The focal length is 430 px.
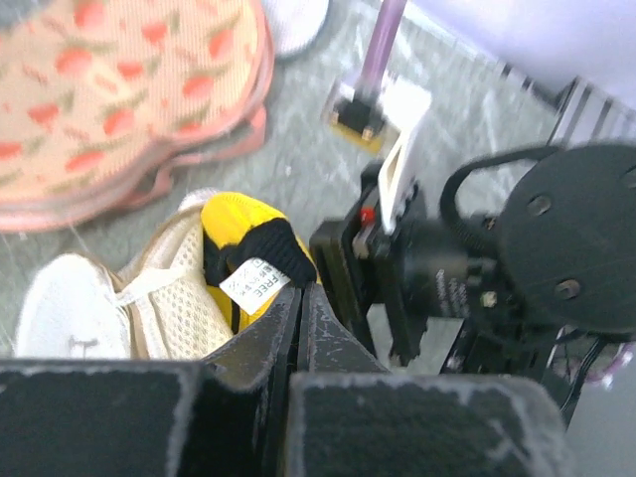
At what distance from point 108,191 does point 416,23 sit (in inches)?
15.34

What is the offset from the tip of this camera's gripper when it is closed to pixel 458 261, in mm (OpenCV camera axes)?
(73, -7, 58)

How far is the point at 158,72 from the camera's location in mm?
384

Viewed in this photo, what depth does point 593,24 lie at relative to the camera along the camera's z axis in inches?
17.89

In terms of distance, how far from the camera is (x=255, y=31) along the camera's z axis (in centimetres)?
39.6

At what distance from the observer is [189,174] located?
0.382 meters

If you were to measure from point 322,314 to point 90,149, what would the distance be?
30.9cm

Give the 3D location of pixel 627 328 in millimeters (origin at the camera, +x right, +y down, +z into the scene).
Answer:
(90, 26, 122)

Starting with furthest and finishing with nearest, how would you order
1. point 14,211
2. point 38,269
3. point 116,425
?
point 38,269
point 14,211
point 116,425

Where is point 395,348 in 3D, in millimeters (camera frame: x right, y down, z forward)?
(42, 60, 233)

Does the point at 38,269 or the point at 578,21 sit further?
the point at 578,21

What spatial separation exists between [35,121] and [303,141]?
22.6 centimetres

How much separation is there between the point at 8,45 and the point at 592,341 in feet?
1.909

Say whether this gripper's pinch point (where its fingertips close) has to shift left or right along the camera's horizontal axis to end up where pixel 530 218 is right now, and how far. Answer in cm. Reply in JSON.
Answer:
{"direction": "right", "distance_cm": 7.1}

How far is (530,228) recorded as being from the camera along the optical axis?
0.440ft

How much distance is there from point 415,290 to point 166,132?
256 millimetres

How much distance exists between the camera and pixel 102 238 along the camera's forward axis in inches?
13.78

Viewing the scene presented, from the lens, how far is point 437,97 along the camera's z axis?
1.538ft

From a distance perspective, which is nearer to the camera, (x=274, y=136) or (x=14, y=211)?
(x=14, y=211)

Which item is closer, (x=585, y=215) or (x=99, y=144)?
(x=585, y=215)

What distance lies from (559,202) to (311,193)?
28.3cm

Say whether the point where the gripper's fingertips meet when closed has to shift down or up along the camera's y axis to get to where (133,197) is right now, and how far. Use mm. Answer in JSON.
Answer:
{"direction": "up", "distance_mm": 52}

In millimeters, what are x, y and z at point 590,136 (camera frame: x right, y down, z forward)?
(319, -119, 494)

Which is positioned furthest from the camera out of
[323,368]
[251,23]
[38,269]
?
[251,23]

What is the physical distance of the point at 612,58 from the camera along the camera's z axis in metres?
0.474

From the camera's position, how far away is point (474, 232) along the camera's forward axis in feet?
0.680

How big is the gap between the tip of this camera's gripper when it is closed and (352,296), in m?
0.062
